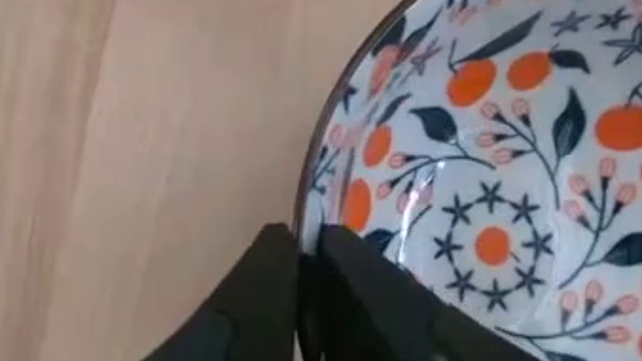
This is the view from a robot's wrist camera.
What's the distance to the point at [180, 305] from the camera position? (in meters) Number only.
0.158
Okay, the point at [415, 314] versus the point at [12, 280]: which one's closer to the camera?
point at [415, 314]
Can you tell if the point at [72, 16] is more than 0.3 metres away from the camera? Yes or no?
No
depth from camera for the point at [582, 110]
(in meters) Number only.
0.148
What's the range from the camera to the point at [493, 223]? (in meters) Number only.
0.151
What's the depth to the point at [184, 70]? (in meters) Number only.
0.166
